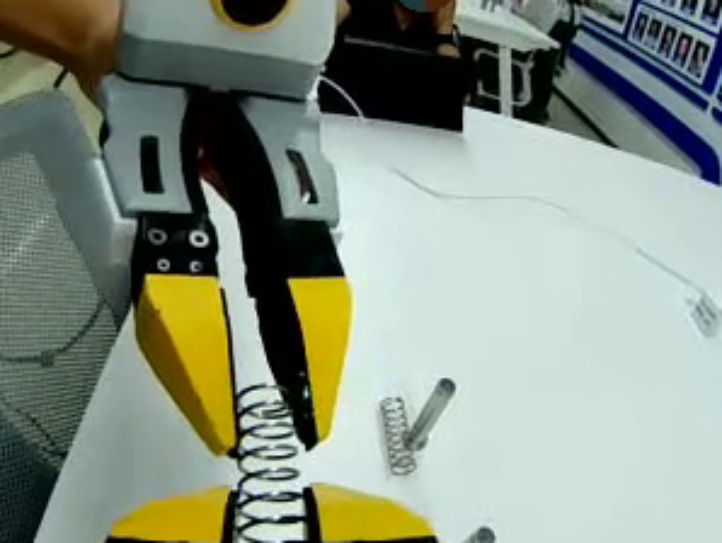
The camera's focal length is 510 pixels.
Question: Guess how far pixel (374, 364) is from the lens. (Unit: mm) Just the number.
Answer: 363

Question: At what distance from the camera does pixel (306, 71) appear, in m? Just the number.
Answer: 0.18

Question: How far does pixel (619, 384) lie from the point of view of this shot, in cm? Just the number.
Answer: 40

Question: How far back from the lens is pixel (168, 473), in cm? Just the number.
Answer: 26

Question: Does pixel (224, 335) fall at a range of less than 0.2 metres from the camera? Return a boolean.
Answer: True

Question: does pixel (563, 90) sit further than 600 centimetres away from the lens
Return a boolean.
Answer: False

